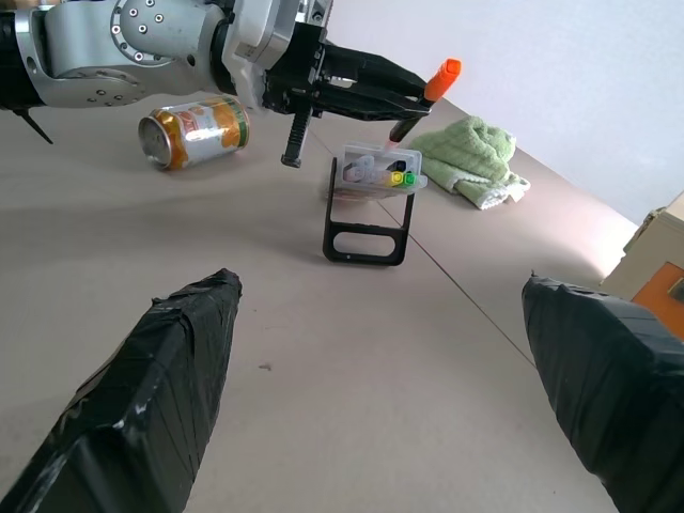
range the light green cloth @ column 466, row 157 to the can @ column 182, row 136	0.332m
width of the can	0.056m
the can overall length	0.110m
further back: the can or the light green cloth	the light green cloth
